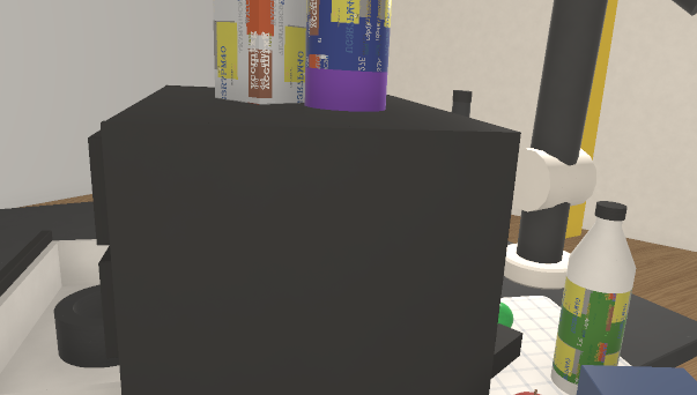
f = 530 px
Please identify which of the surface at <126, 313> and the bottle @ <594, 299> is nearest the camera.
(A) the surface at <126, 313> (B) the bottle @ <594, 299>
A
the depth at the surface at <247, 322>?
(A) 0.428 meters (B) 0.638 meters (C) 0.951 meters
A
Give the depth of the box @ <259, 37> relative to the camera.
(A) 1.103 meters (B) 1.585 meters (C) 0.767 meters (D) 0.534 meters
D
